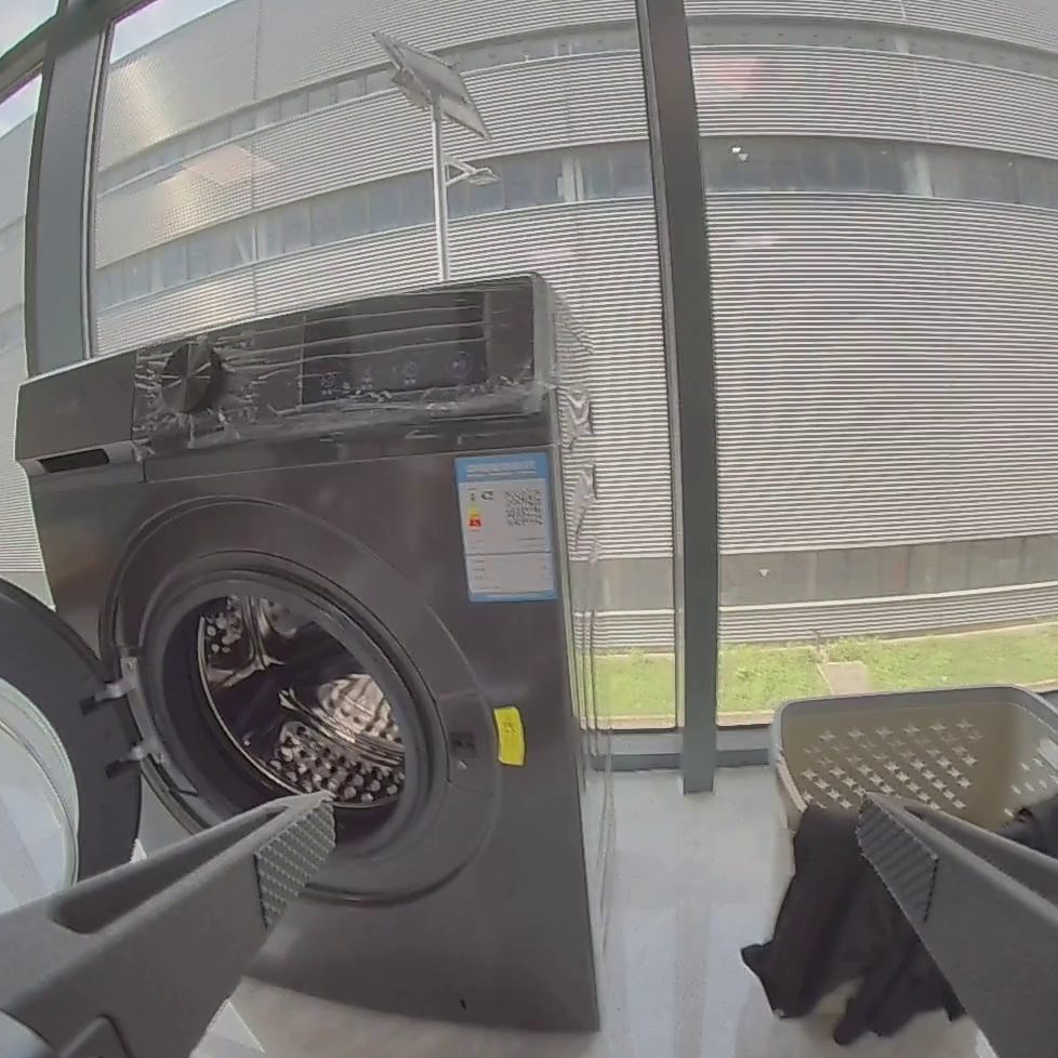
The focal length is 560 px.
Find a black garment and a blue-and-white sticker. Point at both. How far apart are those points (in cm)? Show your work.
Black garment: pixel (843, 930), depth ≈ 41.1 cm
Blue-and-white sticker: pixel (504, 492), depth ≈ 39.6 cm
Difference across the image ≈ 48.9 cm
Depth difference = 41.1 - 39.6 = 1.5 cm
Total distance = √(difference across the image² + depth difference²) = √(48.9² + 1.5²) = 48.9 cm
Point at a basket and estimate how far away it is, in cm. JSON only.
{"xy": [973, 752], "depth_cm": 65.0}
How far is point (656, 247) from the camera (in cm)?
89.3
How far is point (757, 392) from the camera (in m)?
0.998
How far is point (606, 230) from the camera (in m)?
0.956
